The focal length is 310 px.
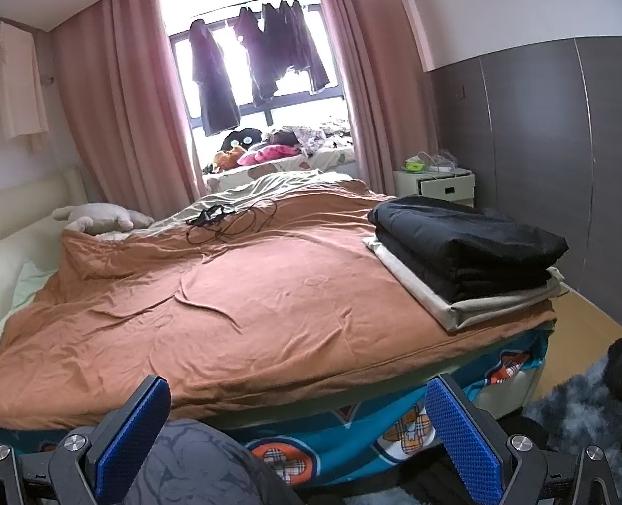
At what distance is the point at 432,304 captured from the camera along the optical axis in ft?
1.637

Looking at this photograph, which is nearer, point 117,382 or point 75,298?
point 117,382

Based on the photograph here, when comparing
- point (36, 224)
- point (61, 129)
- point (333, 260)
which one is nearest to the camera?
point (333, 260)

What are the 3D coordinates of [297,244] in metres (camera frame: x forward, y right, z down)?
(1.021, -0.045, -0.027)

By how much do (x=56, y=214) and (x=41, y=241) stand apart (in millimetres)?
179

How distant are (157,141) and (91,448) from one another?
2.186 metres

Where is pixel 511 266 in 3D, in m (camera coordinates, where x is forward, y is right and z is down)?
(0.448, 0.345, 0.014)

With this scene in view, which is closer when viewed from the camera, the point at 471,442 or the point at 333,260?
the point at 471,442

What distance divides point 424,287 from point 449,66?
74.82 inches

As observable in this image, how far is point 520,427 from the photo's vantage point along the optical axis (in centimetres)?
56.8

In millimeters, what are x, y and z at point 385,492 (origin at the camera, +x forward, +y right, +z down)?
(556, 191, 569)

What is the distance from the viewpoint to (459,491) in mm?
479

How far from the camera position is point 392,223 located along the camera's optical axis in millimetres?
637

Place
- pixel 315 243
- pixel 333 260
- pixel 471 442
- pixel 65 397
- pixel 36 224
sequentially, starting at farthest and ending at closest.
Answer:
pixel 36 224, pixel 315 243, pixel 333 260, pixel 65 397, pixel 471 442

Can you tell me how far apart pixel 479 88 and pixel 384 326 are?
67.92 inches

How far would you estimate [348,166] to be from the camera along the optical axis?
2162mm

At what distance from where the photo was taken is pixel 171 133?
1.847 meters

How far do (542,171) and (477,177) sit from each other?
596 millimetres

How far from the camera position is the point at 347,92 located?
6.180ft

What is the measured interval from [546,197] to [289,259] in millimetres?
1322

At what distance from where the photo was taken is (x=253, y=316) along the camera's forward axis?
0.633m

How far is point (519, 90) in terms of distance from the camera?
1.149 m

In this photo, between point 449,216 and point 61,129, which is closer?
point 449,216
